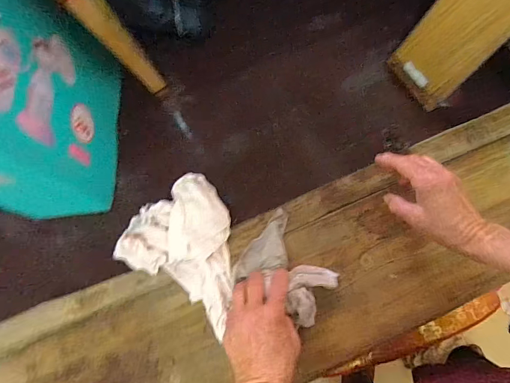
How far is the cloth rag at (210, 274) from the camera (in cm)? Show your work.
Edge pixels: (157, 202), (313, 325)
Actual span ≈ 26.1 cm
Span in pixels = sqrt((313 - 157)^2 + (325 - 202)^2) = 199 px
Focal length ≈ 340 px
Distance = focal length * actual span / span in pixels = 340 * 26.1 / 199 = 44.6 cm
